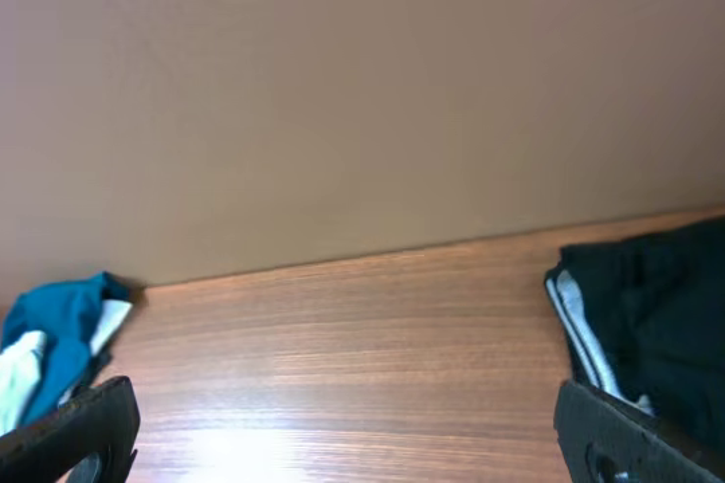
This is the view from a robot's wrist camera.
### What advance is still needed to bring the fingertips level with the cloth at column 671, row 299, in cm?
About 26.9 cm

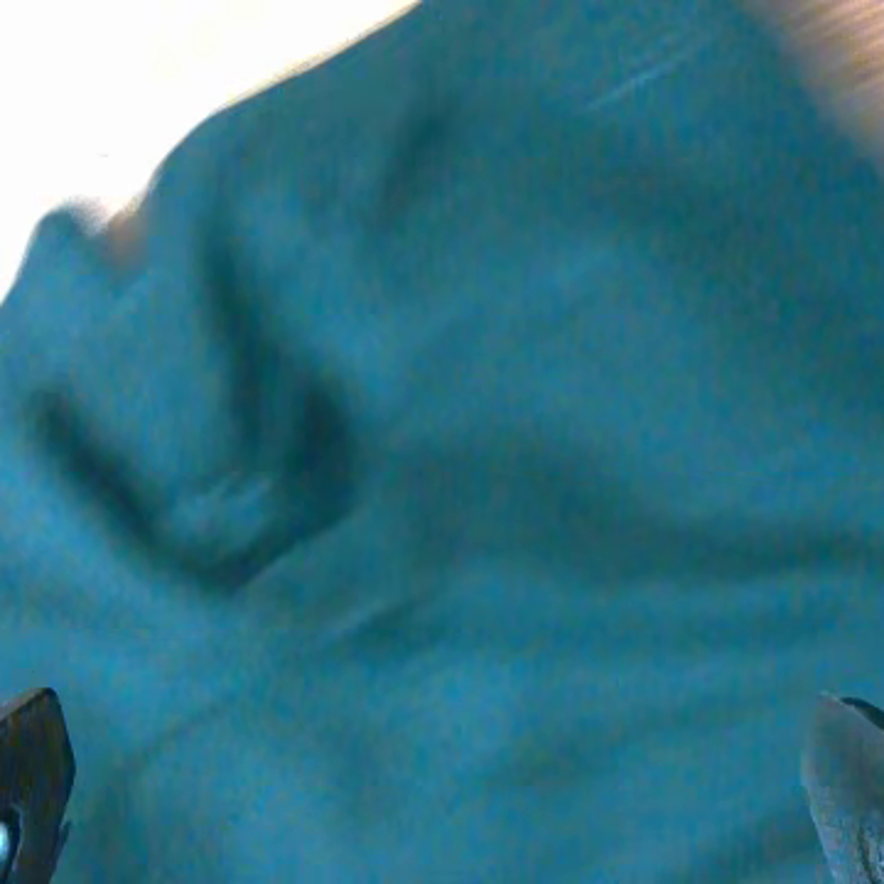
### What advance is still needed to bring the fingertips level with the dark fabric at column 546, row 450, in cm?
About 16.6 cm

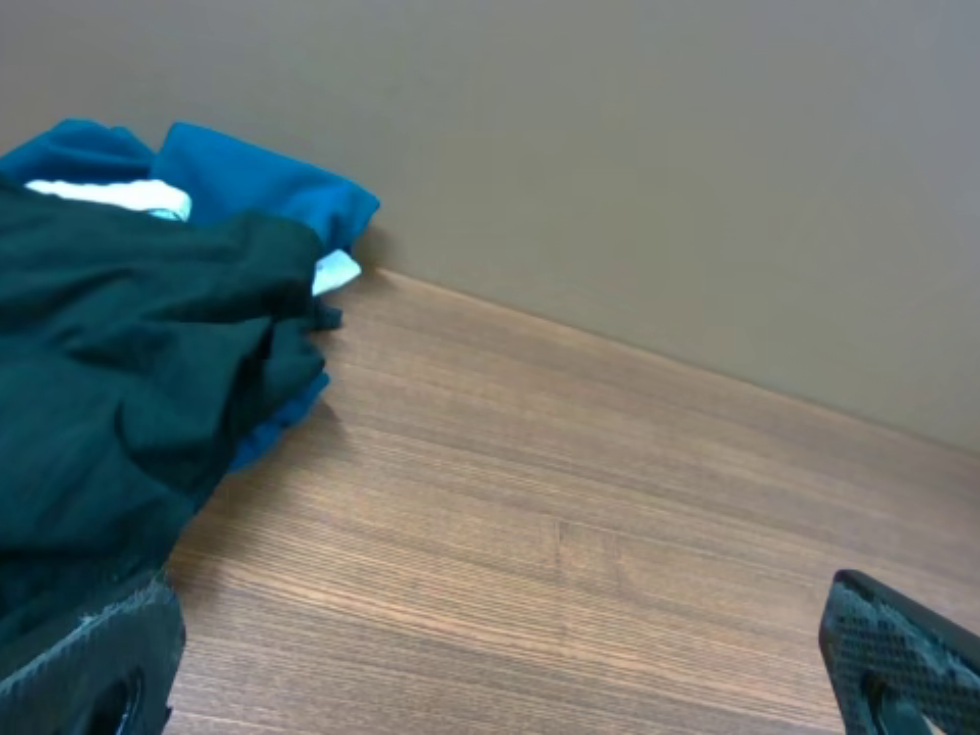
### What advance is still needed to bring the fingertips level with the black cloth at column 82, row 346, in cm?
About 20.1 cm

